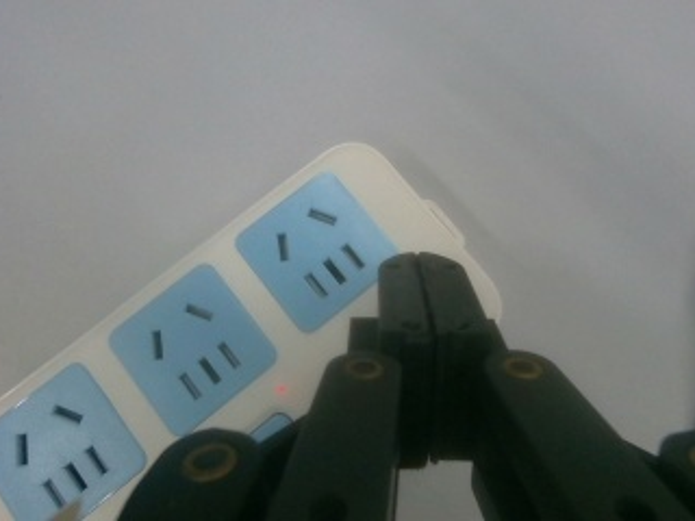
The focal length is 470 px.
Report the depth value at the point at x=9, y=357. Give it in meters. No need to be exact. Just the number.
0.16
What's the camera depth reading for the point at x=361, y=133 (meters)? No need to be exact. Just the number.
0.17
Say how far the point at x=285, y=98 is from the point at x=361, y=133. Give it in meters. No need to be exact. Just the number.
0.03
Checking: how far is the point at x=485, y=248 from my camera right now (meters)? No need to be exact. Just the number.
0.16
Please tell me the depth of the point at x=64, y=335 as seen from the camera. Give it in meters. No need to be exact. Just the number.
0.16
What depth does the camera see the point at x=285, y=98 at (meters)? No need to be exact. Just the number.
0.17
